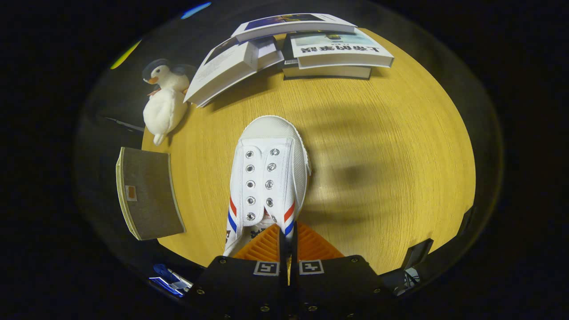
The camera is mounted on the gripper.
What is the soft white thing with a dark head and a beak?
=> A plush bird toy
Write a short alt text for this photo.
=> A fisheye view of a gripper at a white sneaker on a wooden table, with books and a plush toy nearby.
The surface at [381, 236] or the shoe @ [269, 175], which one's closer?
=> The shoe @ [269, 175].
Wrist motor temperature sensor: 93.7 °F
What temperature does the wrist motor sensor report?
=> The wrist motor sensor reports 93.7 °F.
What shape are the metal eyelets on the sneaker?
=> Round
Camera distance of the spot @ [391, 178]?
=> 17.2 centimetres.
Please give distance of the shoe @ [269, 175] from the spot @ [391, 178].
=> 17.1 centimetres.
